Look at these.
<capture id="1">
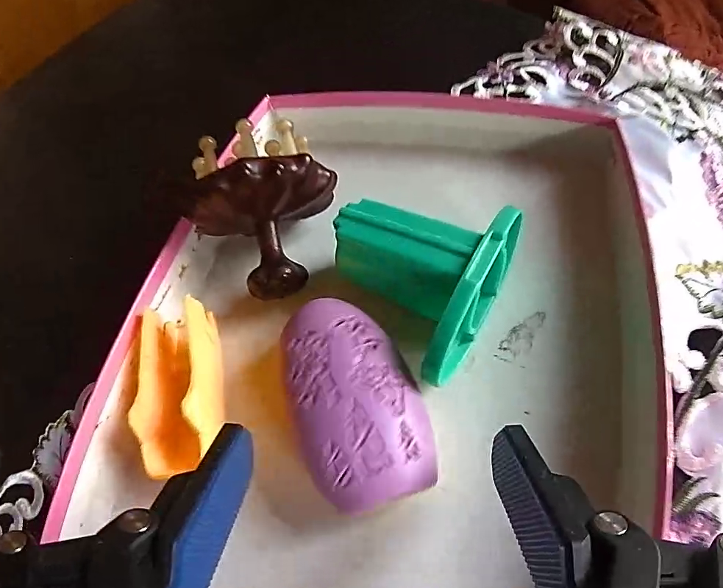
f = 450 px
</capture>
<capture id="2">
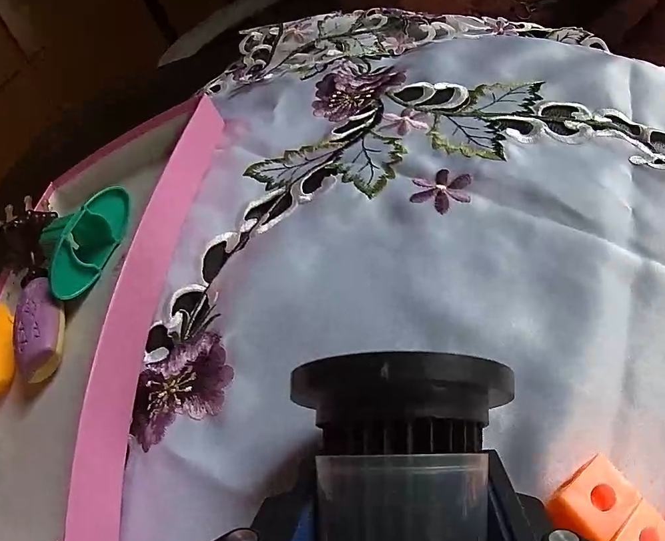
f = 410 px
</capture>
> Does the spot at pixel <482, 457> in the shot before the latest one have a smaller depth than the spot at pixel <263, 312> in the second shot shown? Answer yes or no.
yes
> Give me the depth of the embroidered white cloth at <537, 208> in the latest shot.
0.159 m
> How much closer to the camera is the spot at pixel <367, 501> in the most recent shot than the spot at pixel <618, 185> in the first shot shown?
0.100 m
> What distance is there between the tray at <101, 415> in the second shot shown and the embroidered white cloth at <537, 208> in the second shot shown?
0.197 m
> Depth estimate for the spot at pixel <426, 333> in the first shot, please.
0.168 m
